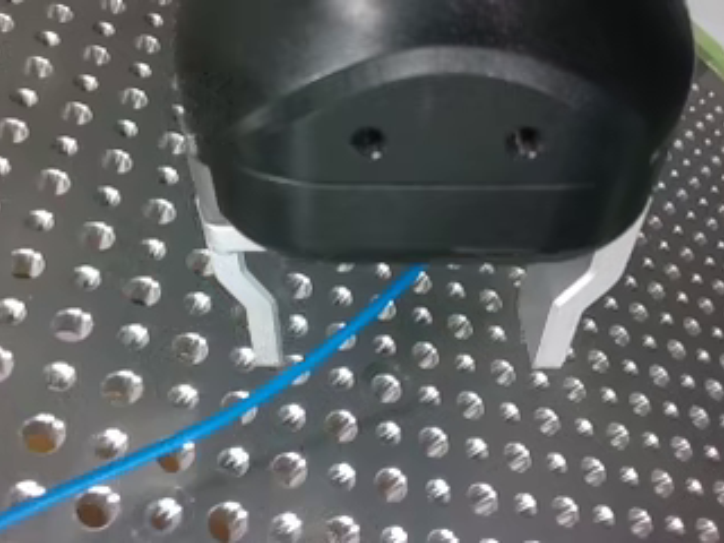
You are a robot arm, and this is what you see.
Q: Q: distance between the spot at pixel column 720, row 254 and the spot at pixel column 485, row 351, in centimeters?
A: Around 17.5 cm, point to point.
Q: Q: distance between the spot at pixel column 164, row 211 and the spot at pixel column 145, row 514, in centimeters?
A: Around 8.6 cm, point to point.
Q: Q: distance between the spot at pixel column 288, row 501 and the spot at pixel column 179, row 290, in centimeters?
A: Around 6.2 cm, point to point.
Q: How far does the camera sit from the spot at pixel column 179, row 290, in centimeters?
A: It's 18.3 cm away.
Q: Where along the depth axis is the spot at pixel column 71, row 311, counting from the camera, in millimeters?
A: 167 mm or so.
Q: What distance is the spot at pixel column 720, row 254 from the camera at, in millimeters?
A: About 330 mm from the camera.
